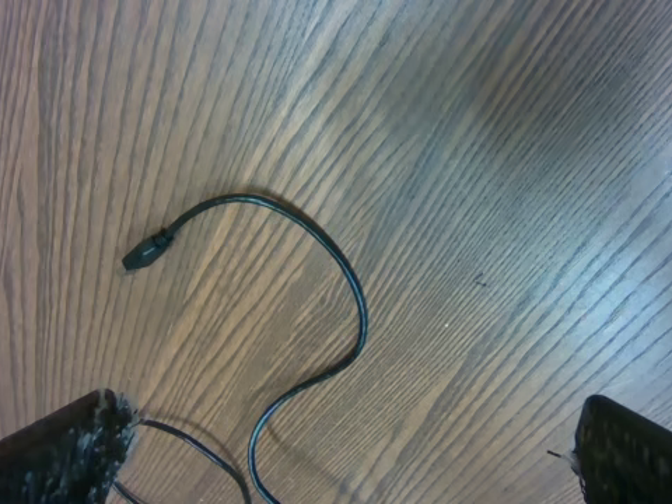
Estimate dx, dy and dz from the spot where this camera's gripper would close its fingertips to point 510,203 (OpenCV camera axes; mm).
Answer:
(83, -59, 128)

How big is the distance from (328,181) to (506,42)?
4.16 inches

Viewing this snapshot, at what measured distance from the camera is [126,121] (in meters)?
0.251

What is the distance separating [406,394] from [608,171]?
178 millimetres

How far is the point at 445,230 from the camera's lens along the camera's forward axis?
237 mm

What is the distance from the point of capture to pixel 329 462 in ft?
1.123

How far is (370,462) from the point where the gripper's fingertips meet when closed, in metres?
0.267

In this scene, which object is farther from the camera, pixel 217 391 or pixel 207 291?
pixel 217 391

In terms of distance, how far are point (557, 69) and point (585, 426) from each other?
16.0 cm

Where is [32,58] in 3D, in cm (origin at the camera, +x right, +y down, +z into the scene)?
(-16.1, -10.3, 24.7)

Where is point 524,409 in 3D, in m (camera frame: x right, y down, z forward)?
(0.119, 0.099, 0.279)

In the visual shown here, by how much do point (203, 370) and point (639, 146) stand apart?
0.295 metres

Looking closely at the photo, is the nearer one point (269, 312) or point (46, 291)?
point (269, 312)

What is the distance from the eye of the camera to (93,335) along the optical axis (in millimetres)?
336

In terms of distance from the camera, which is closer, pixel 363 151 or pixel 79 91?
pixel 363 151

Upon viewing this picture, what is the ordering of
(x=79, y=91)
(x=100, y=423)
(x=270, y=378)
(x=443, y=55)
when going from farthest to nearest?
(x=270, y=378) > (x=79, y=91) > (x=443, y=55) > (x=100, y=423)

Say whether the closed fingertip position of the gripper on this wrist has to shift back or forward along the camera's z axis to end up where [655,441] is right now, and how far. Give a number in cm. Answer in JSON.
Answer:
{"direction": "back", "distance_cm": 2.5}

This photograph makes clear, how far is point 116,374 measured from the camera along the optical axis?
0.349 metres

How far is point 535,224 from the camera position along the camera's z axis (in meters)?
0.225

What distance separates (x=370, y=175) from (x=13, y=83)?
204 millimetres

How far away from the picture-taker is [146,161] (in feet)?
0.854

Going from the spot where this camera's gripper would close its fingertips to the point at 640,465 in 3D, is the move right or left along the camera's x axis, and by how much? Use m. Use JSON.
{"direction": "right", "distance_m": 0.046}

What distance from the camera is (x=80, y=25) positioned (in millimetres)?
233

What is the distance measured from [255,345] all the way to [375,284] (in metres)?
0.097

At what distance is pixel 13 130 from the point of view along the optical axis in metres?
0.271

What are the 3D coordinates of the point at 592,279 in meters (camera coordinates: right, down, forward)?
(0.135, 0.014, 0.231)

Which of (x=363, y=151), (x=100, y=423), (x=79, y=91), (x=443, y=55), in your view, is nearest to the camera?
(x=100, y=423)
